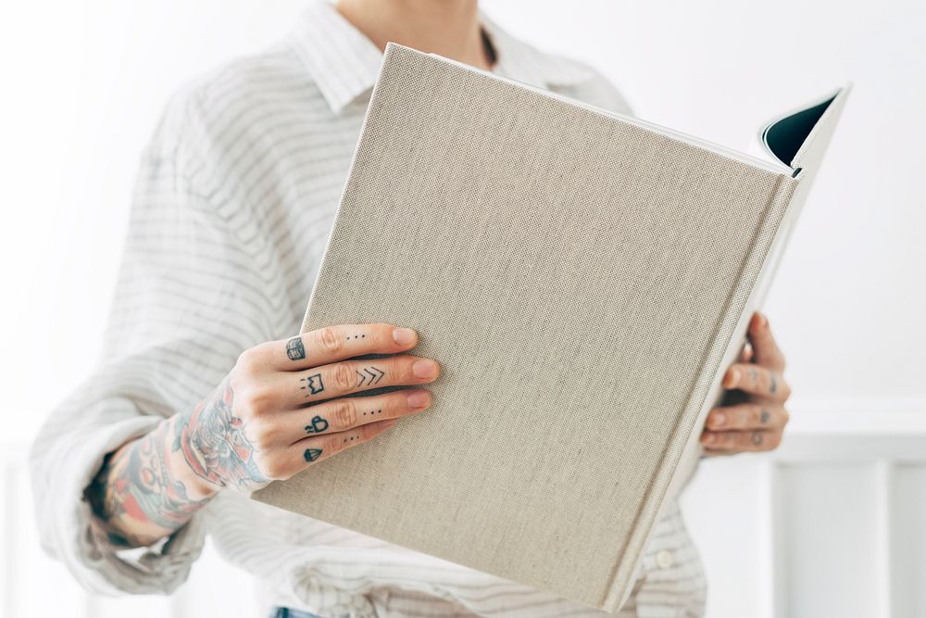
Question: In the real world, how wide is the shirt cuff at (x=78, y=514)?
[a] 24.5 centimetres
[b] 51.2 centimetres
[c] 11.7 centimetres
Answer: [c] 11.7 centimetres

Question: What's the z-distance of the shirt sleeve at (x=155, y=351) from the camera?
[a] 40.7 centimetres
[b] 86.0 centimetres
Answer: [b] 86.0 centimetres

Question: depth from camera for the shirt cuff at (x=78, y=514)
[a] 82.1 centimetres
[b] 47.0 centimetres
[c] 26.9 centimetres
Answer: [a] 82.1 centimetres

